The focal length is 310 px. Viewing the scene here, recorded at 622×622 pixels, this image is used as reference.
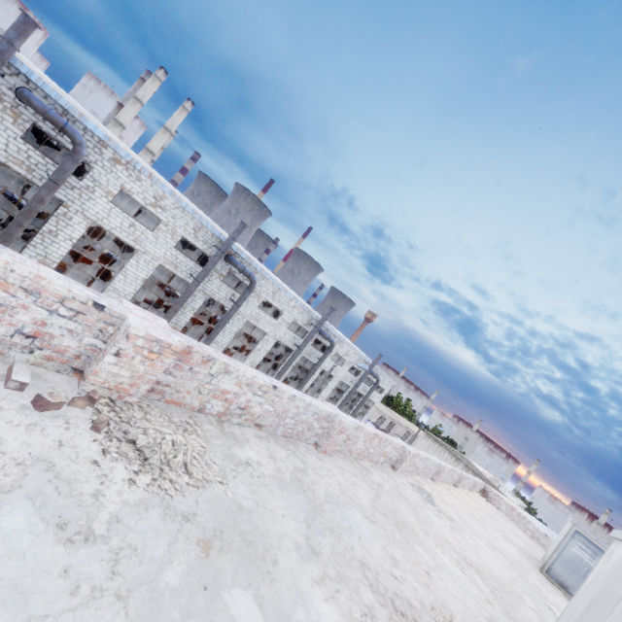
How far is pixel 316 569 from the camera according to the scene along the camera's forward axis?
3145 mm

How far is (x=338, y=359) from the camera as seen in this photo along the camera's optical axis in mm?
57938

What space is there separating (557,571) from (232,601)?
15.1 metres

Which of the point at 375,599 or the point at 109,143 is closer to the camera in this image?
the point at 375,599

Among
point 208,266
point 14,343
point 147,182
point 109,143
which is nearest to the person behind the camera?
point 14,343

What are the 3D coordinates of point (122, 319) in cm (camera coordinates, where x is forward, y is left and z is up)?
(317, 192, -8)

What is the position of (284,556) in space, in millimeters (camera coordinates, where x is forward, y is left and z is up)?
(2984, 256, -2355)

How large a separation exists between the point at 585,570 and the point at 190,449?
15.5 metres

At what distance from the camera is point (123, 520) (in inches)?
86.3

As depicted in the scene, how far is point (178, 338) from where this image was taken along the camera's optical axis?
3674 mm

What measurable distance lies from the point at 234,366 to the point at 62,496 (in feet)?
7.73

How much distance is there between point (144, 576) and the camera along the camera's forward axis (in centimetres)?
196

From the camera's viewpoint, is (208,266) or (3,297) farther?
(208,266)

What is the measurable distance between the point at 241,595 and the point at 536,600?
9.88 m

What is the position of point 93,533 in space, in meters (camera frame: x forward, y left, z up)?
(1.98, 1.38, -1.41)

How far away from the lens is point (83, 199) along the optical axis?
17906mm

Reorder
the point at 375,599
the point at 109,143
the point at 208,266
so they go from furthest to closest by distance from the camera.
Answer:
the point at 208,266
the point at 109,143
the point at 375,599

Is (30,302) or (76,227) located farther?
(76,227)

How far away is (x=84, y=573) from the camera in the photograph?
1756 mm

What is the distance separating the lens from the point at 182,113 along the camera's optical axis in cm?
6956

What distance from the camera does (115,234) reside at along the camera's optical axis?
19.5m

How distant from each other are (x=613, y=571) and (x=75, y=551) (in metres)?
5.52

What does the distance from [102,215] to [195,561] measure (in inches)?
849
